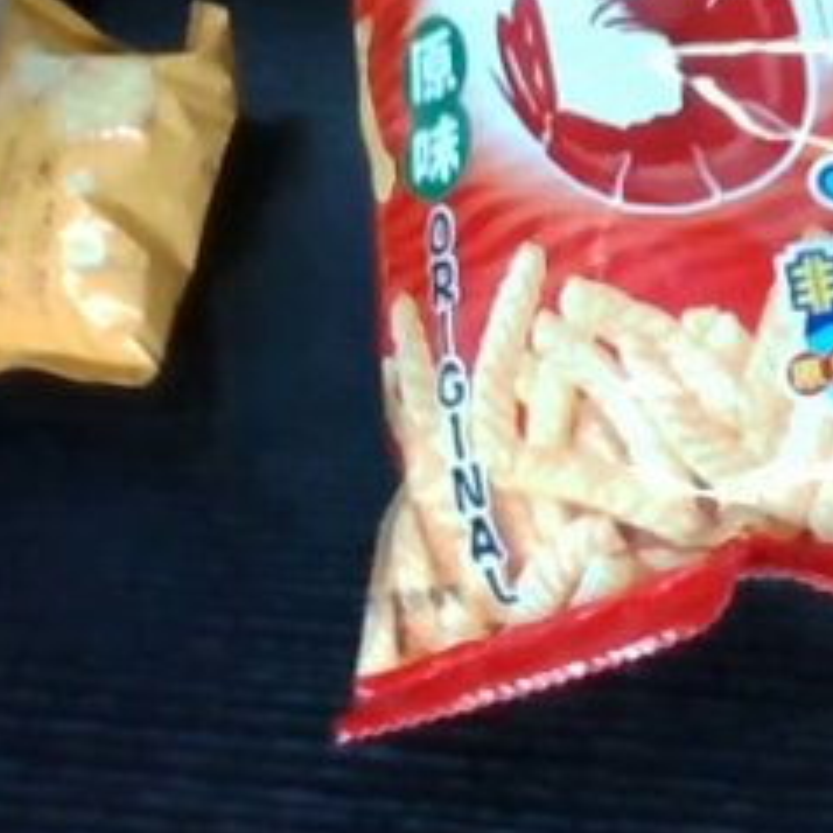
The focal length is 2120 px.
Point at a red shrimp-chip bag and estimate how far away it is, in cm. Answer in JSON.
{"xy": [757, 288], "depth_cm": 35.5}
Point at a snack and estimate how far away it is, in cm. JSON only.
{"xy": [50, 264], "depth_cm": 42.5}
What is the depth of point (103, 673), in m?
0.412
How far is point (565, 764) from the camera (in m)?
0.387
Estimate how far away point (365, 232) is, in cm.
44.4
